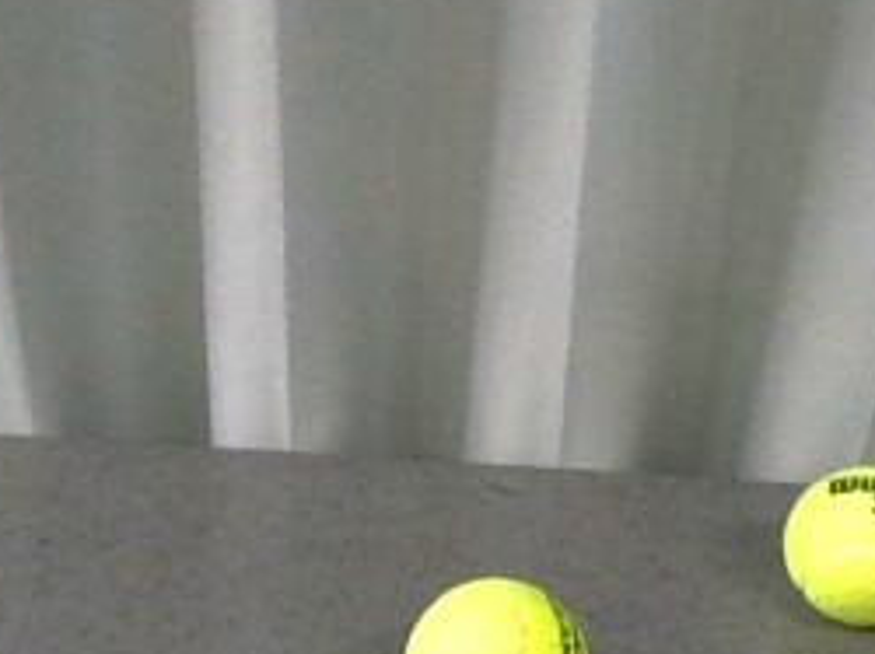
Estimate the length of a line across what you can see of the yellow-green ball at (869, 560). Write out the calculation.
Actual span ≈ 6.7 cm
Opposite edges: (869, 466), (869, 624)
Span in pixels = 624 − 466 = 158 px
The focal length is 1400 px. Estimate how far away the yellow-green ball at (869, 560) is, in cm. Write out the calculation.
Depth = focal length × actual span ÷ span in pixels = 1400 × 6.7 ÷ 158 = 59.4 cm
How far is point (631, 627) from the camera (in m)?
0.598
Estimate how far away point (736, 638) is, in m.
0.596
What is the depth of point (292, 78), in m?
0.606
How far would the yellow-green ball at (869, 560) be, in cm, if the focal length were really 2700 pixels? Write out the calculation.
Depth = focal length × actual span ÷ span in pixels = 2700 × 6.7 ÷ 158 = 114.5 cm
